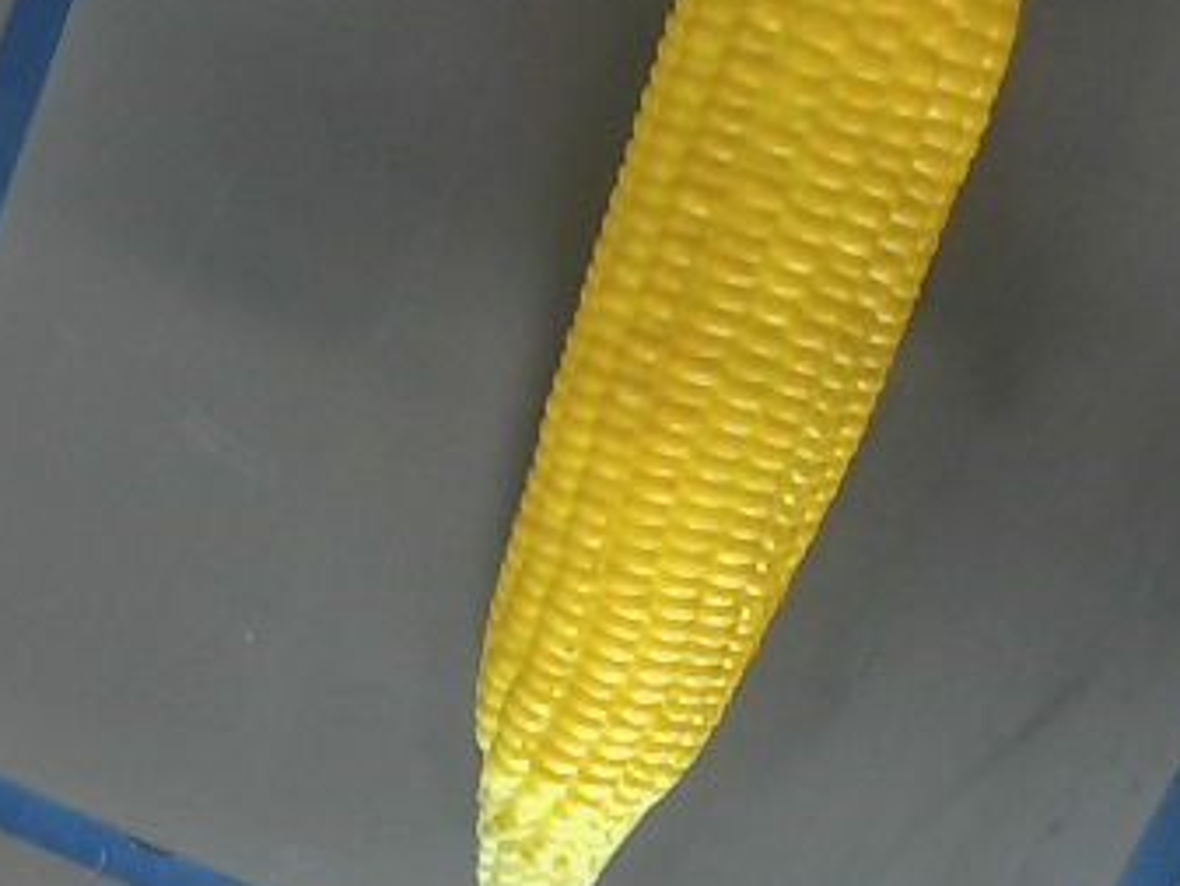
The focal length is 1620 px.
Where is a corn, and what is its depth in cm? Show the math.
Position in the image: (835, 47)
Opposite edges: (566, 344), (857, 446)
Apparent size = sqrt((857 - 566)^2 + (446 - 344)^2) = 308 px
Physical size: about 4.6 cm
Depth = focal length * physical size / apparent size = 1620 * 4.6 / 308 = 24.2 cm
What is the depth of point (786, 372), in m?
0.233
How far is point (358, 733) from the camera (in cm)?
29.6
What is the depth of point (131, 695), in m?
0.298
